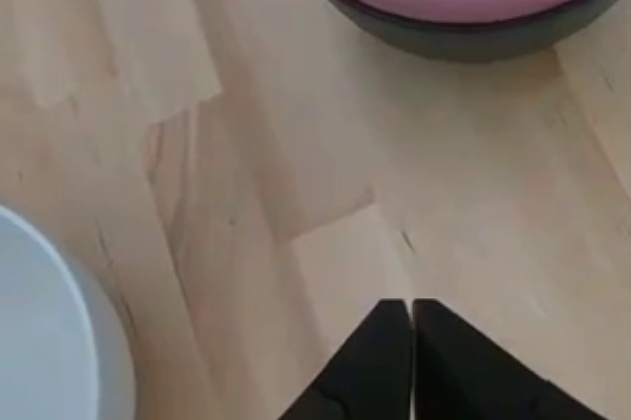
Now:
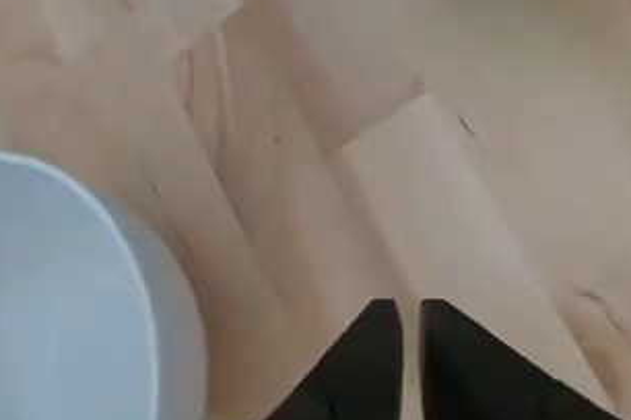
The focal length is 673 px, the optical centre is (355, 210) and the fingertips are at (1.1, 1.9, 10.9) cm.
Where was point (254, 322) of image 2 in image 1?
[183, 383]
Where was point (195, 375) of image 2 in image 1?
out of view
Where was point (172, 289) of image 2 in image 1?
[114, 338]
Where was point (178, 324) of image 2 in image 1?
[115, 372]
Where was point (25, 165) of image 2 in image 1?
out of view
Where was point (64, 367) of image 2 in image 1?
out of view
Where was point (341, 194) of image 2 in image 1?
[284, 281]
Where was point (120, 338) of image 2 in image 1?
[47, 384]
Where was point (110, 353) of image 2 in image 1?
[34, 396]
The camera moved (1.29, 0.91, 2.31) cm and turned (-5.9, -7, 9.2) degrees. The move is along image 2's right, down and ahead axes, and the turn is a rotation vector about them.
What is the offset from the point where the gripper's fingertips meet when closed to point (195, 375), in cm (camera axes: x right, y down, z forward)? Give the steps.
Match in image 1: out of view, so can't triangulate
Estimated depth ≈ 22.2 cm
Right of the camera = (x − centre x) × depth / focal length = (195 − 355) × 22.2 / 673 = -5.3 cm
Down from the camera = (y − centre y) × depth / focal length = (375 − 210) × 22.2 / 673 = 5.4 cm
From the fingertips = (right, down, depth) − fingertips = (-5.3, 5.4, 22.2) − (1.1, 1.9, 10.9) = (-6.4, 3.5, 11.3) cm
Between the fingers? no
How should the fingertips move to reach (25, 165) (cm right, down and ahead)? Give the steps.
Match in image 1: out of view, so can't triangulate
Estimated depth ≈ 21.6 cm
Right of the camera = (x − centre x) × depth / focal length = (25 − 355) × 21.6 / 673 = -10.6 cm
Down from the camera = (y − centre y) × depth / focal length = (165 − 210) × 21.6 / 673 = -1.4 cm
From the fingertips = (right, down, depth) − fingertips = (-10.6, -1.4, 21.6) − (1.1, 1.9, 10.9) = (-11.7, -3.3, 10.7) cm
Between the fingers? no
